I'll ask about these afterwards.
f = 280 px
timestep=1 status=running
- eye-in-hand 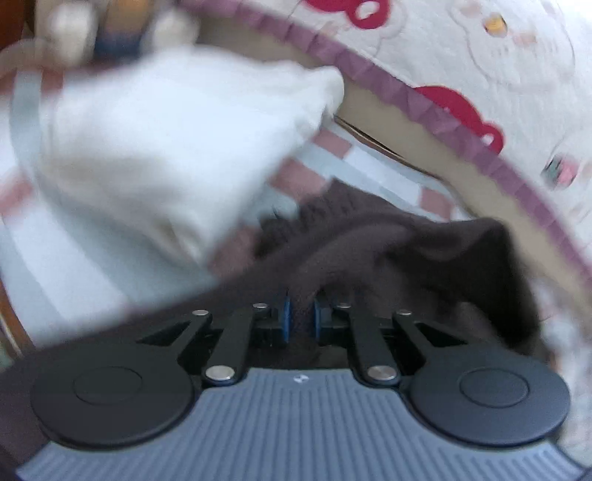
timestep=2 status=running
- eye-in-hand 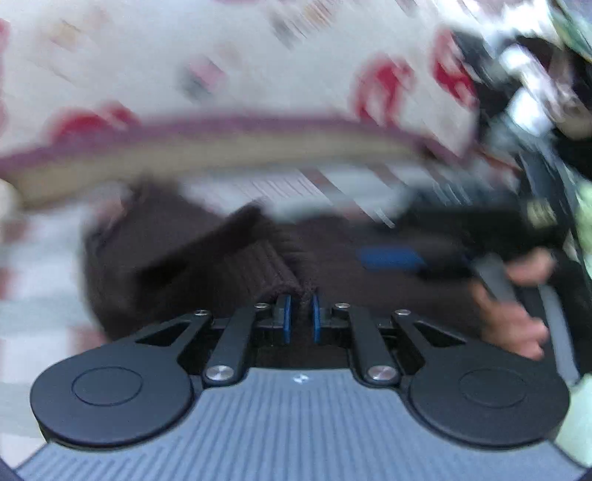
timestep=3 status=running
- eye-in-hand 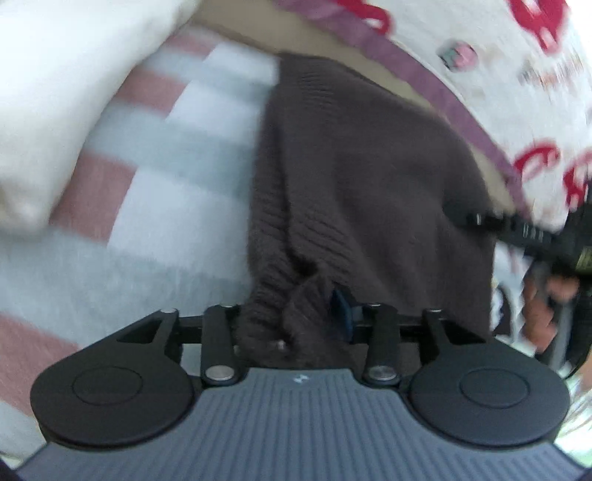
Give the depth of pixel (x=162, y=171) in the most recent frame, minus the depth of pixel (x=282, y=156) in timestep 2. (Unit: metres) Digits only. -0.385
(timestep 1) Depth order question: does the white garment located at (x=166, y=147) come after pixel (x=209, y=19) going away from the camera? No.
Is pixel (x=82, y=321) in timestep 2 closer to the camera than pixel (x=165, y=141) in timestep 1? No.
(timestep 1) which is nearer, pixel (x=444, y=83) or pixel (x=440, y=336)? pixel (x=440, y=336)
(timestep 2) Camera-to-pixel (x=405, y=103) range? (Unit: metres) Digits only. 0.611
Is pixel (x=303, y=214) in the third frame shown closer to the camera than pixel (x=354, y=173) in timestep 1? Yes.
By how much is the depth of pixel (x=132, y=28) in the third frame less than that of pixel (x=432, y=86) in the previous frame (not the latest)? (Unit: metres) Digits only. 0.454
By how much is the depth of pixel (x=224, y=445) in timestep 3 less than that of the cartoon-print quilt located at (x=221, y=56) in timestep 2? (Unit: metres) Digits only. 0.356
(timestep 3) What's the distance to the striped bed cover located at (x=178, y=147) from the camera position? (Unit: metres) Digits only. 0.199
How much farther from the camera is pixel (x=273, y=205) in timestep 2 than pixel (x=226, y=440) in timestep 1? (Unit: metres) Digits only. 0.419
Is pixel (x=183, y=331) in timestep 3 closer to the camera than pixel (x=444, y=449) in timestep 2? No.
